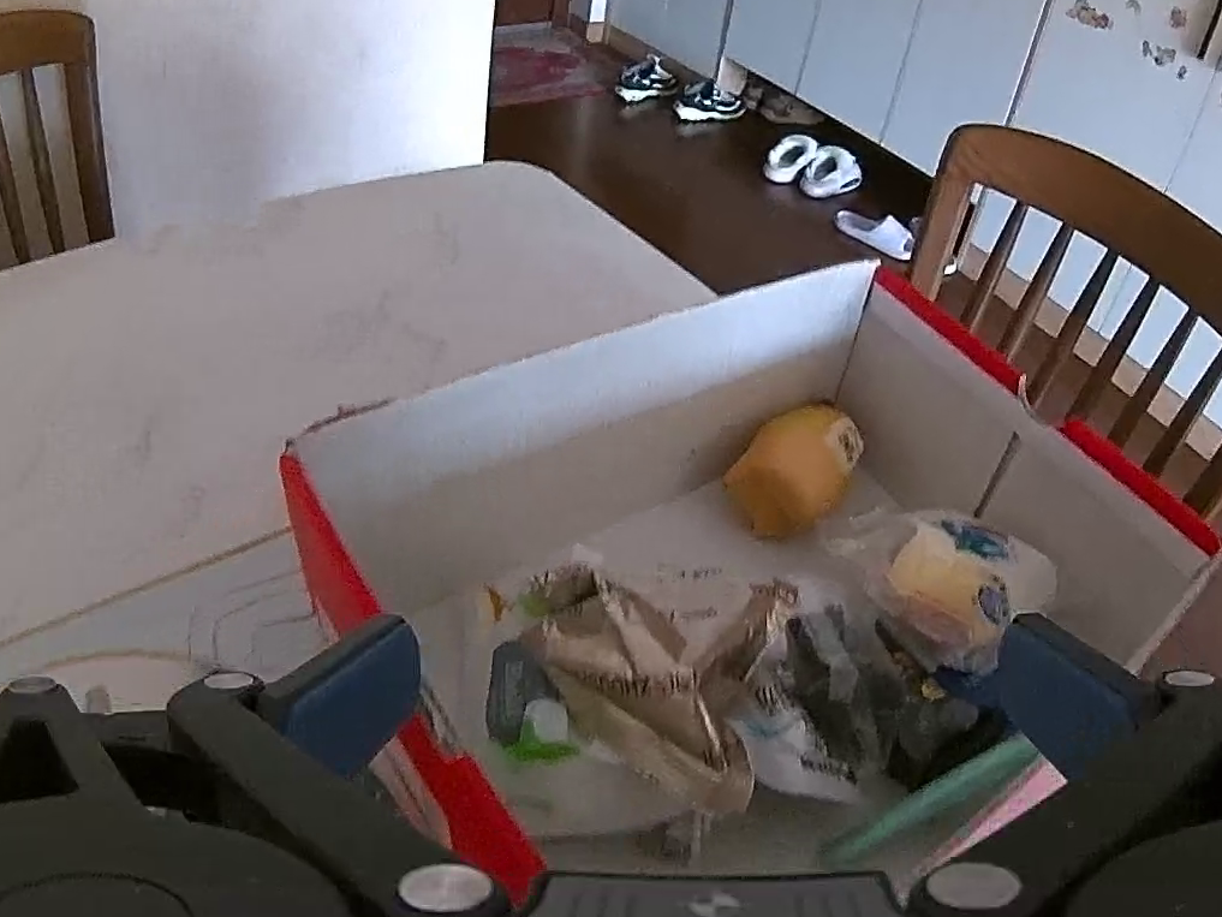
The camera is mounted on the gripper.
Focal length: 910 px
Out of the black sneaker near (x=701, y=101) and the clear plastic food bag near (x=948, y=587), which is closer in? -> The clear plastic food bag
